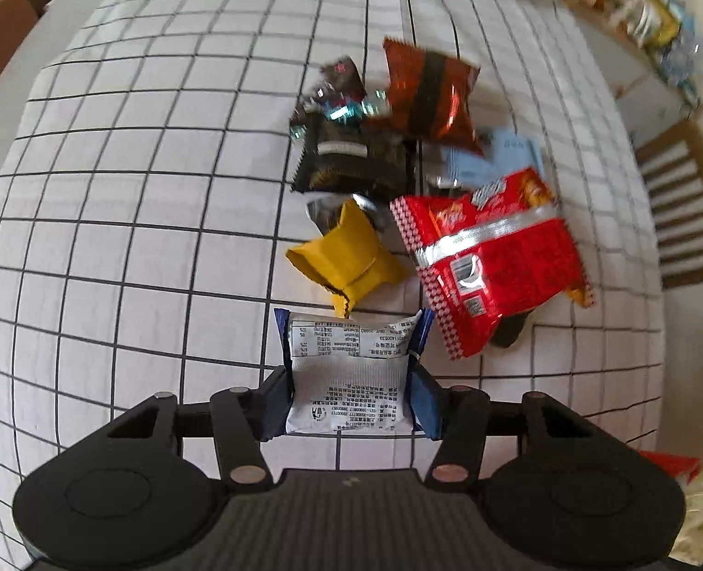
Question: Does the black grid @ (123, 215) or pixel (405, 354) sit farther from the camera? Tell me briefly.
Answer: The black grid @ (123, 215) is farther.

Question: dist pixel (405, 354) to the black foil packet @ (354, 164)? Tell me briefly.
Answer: Approximately 11.5 cm.

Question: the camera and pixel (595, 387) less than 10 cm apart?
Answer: No

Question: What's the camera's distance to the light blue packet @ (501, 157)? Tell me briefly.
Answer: I'd say 23.5 cm.

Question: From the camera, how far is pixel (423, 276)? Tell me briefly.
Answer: Approximately 19.6 cm.

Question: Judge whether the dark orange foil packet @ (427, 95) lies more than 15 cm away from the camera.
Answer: Yes

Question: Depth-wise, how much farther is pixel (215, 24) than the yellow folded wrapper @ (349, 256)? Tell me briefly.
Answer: 4.1 cm farther.

